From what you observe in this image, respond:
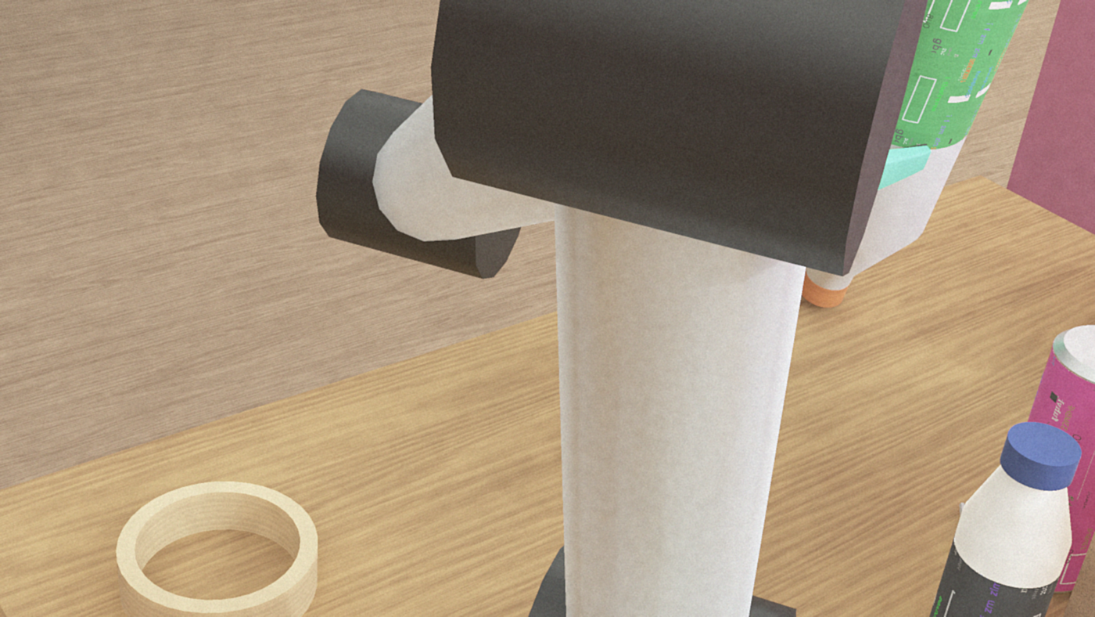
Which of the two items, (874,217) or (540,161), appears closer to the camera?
(540,161)

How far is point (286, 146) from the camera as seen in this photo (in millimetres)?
2569

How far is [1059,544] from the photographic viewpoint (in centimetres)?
61.5

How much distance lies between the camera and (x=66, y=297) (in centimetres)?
209.9

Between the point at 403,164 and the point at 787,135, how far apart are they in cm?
33.1

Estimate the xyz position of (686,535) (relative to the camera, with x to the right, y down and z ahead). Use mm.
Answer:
(38, 62, 401)

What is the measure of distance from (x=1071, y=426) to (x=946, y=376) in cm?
21.8

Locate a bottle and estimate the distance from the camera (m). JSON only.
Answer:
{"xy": [1013, 530], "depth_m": 0.612}

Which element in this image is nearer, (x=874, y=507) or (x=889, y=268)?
(x=874, y=507)

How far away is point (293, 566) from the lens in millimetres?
683

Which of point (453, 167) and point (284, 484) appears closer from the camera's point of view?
point (453, 167)

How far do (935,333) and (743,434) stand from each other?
0.621 meters

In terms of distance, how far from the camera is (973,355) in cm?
94.1

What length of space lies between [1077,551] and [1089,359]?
0.105 m

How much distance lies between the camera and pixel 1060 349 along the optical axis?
2.301 feet

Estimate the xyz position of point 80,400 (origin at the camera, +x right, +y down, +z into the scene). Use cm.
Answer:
(-60.2, 11.8, 189.7)

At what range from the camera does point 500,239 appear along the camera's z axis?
743mm

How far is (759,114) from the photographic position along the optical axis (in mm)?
269
